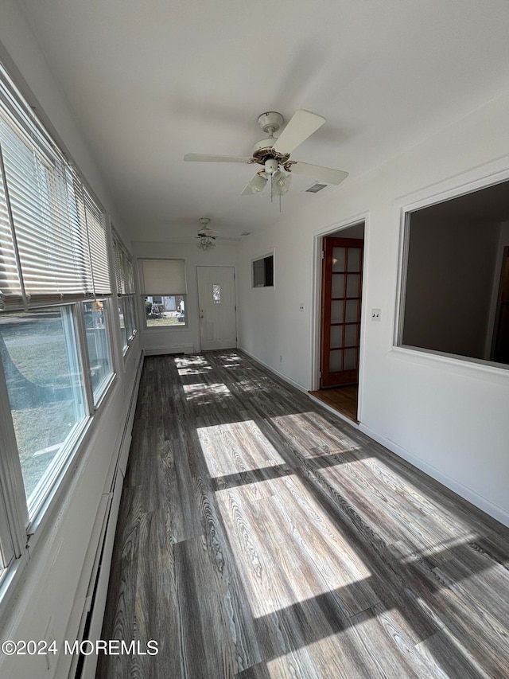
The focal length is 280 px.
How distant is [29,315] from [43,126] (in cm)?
84

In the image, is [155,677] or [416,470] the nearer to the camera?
[155,677]

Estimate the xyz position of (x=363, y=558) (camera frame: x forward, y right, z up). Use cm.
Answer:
(154, 61, -122)

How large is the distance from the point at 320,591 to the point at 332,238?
3.59 meters

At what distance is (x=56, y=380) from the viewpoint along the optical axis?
51.0 inches

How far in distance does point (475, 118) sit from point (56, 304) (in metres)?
2.63

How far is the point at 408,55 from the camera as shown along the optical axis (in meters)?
1.33

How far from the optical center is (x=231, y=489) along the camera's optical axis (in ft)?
6.89

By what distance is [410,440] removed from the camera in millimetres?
2367

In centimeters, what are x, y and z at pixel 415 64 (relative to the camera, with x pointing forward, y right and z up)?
(138, 80, 137)

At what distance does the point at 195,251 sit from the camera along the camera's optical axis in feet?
20.4

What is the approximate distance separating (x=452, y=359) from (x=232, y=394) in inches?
109

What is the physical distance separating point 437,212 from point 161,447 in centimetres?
420

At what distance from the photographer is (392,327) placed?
2482mm

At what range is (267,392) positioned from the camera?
13.4ft

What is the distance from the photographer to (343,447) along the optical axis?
8.60ft

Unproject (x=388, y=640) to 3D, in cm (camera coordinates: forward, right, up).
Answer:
(118, 57, -128)

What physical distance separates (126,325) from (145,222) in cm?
178

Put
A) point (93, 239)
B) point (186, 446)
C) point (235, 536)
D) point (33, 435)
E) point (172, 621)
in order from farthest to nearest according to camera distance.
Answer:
point (186, 446), point (93, 239), point (235, 536), point (172, 621), point (33, 435)

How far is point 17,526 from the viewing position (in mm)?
784

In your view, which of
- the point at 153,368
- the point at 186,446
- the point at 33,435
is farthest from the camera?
the point at 153,368

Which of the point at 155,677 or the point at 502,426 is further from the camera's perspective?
the point at 502,426

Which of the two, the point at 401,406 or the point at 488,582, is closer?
the point at 488,582
